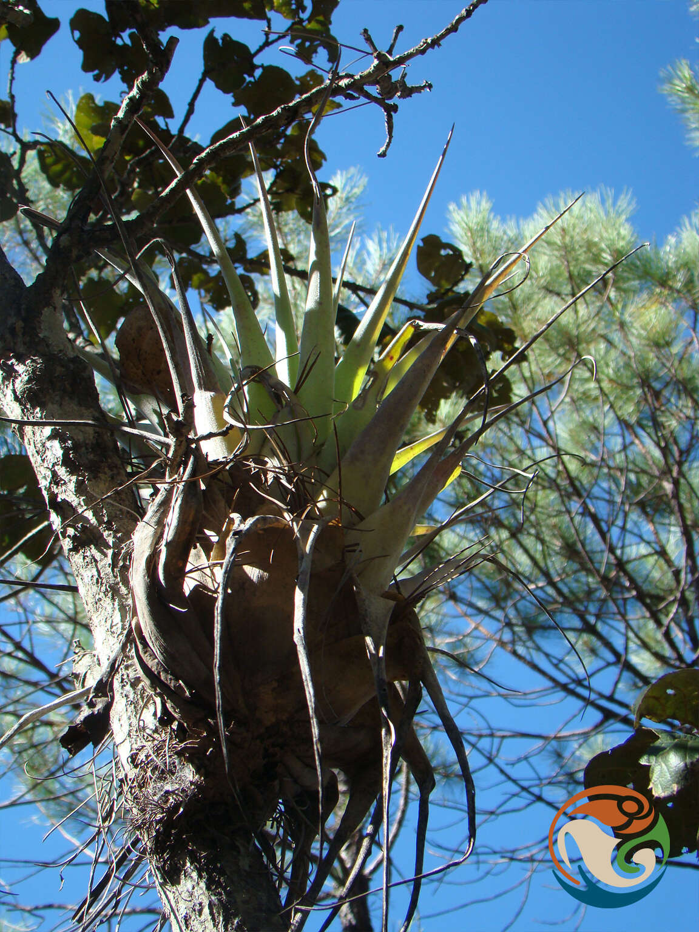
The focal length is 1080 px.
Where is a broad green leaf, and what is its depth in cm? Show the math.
Position in the image: (267, 91)
Edges: (238, 105), (292, 77)
Span in pixels = sqrt((292 - 238)^2 + (105 - 77)^2) = 61 px
True span: about 6.0 cm
Distance = focal length * true span / span in pixels = 1080 * 6.0 / 61 = 106.2 cm
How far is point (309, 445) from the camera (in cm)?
73.9
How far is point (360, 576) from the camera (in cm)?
68.1
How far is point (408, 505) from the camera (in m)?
0.685
